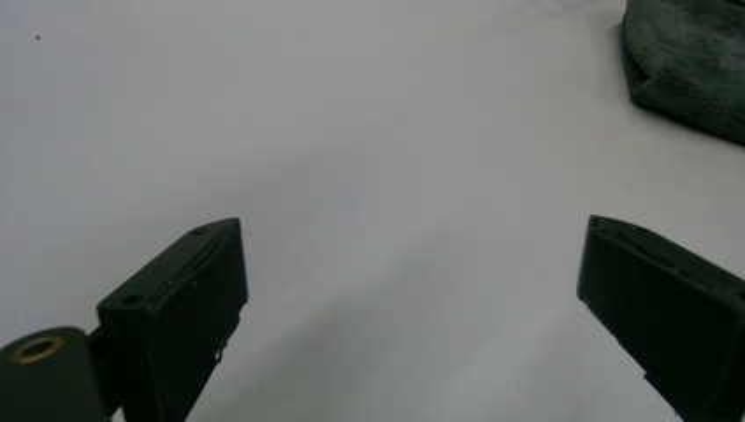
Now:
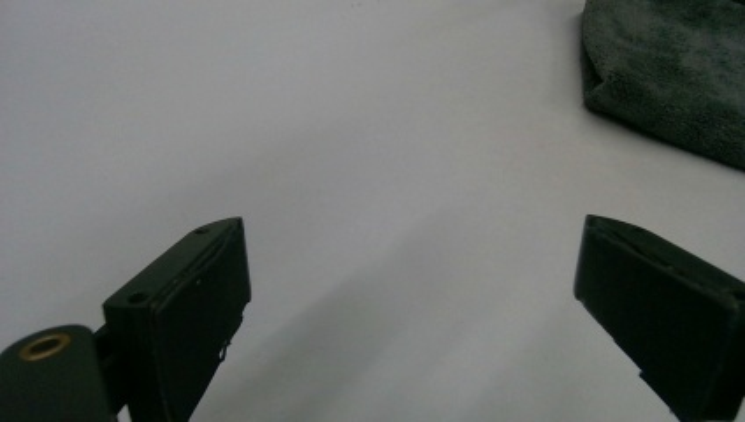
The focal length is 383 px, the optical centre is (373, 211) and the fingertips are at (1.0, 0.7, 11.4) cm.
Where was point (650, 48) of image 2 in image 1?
[691, 51]
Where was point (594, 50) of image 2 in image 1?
[640, 52]
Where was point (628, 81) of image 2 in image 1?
[676, 76]
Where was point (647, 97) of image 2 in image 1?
[694, 90]
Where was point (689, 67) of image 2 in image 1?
[728, 68]
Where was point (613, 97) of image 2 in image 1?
[662, 90]
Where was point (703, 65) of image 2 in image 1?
[740, 67]
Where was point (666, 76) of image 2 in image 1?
[708, 74]
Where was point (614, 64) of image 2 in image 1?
[662, 61]
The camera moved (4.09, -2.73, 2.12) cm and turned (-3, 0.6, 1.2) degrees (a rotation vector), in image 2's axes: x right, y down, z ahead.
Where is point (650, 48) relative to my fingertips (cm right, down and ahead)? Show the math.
Match in image 1: (691, 51)
Lens distortion: small
Without the rotation = (691, 51) rotated by (3, -0.6, -1.2) degrees = (688, 22)
Shift in x = 688 - 650 = 38 px
Pixels from centre = 688 - 373 = 315 px
Depth = (focal length * move right - pixels from centre * move ahead) / shift = (383 * 4.09 - 315 * 2.12) / 38 = (1566.47 - 667.8) / 38 = 898.67 / 38 = 23.6 cm
Right of the camera ~ 17.3 cm
Down from the camera ~ -10.2 cm
From the fingertips = (right, down, depth) - fingertips = (17.3, -10.2, 23.6) - (1.0, 0.7, 11.4) = (16.3, -10.9, 12.2) cm
Between the fingers? no
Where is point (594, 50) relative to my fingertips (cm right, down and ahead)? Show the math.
Match in image 1: (640, 52)
Lens distortion: small
Without the rotation = (640, 52) rotated by (3, -0.6, -1.2) degrees = (637, 24)
Shift in x = 637 - 594 = 43 px
Pixels from centre = 637 - 373 = 264 px
Depth = (focal length * move right - pixels from centre * move ahead) / shift = (383 * 4.09 - 264 * 2.12) / 43 = (1566.47 - 559.68) / 43 = 1006.79 / 43 = 23.4 cm
Right of the camera ~ 13.7 cm
Down from the camera ~ -10.0 cm
From the fingertips = (right, down, depth) - fingertips = (13.7, -10.0, 23.4) - (1.0, 0.7, 11.4) = (12.7, -10.7, 12.0) cm
Between the fingers? no
